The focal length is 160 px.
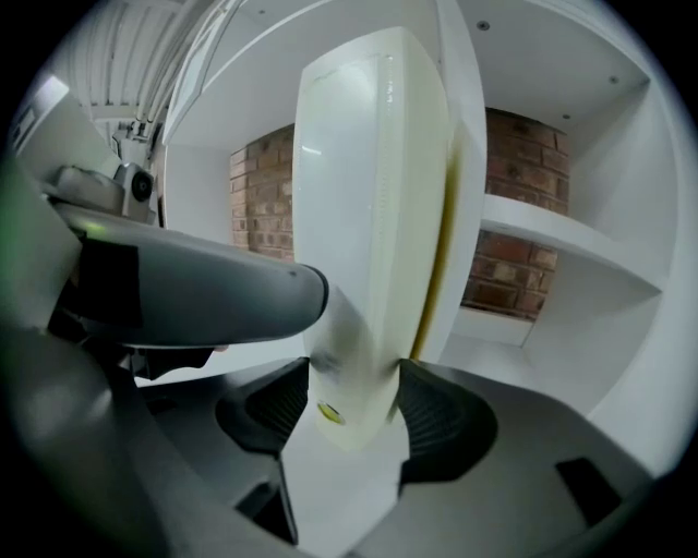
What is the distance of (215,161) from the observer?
1.327ft

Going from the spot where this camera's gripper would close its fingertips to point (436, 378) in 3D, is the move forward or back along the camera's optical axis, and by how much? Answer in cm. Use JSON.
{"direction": "back", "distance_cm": 4.7}

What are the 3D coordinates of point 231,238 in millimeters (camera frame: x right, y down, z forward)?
(-466, -157, 554)

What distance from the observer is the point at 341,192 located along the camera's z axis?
70 mm

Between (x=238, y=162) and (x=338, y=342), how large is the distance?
2.714 feet

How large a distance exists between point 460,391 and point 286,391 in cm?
7.6

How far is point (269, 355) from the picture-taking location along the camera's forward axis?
29.3 centimetres

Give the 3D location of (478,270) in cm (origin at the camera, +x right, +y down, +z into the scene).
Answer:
(30.0, -1.8, 33.3)

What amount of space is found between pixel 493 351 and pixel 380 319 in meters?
0.368

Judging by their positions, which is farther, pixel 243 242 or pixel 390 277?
pixel 243 242

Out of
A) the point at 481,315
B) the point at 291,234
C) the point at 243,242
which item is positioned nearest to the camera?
the point at 481,315

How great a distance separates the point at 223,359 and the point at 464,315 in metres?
0.515

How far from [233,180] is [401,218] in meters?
0.833

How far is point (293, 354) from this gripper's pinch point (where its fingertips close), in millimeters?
241

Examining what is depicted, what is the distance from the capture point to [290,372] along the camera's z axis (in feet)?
0.243

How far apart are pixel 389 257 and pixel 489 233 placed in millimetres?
390

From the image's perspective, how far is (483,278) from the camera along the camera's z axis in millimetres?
332

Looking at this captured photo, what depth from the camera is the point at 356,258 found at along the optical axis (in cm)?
6.6

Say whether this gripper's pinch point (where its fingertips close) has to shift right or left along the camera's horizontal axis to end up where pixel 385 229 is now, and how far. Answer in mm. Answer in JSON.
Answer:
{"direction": "right", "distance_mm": 20}

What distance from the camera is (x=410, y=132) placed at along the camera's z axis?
4.5 cm

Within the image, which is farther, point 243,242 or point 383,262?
point 243,242

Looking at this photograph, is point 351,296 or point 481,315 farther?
point 481,315

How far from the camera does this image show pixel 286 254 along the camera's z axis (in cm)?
55.2

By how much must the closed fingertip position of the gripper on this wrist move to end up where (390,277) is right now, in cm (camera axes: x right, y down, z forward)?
(2.2, -5.3, -4.4)

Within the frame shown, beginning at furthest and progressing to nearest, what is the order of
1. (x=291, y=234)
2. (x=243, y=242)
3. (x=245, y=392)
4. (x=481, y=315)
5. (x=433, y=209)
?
1. (x=243, y=242)
2. (x=291, y=234)
3. (x=481, y=315)
4. (x=433, y=209)
5. (x=245, y=392)

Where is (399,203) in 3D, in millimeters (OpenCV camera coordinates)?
(19, -30, 60)

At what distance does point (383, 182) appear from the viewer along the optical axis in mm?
60
